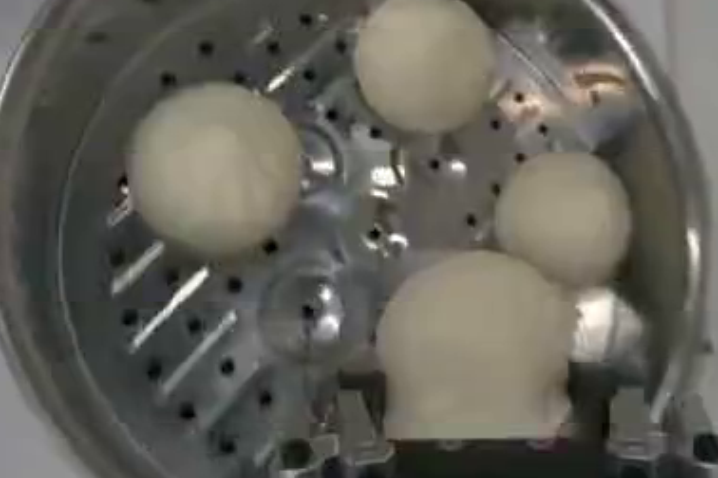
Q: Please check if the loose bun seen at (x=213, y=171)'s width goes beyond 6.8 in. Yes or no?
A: no
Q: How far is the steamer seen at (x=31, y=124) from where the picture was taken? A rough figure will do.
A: 9 in
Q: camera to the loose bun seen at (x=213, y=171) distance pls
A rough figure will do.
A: 10 in
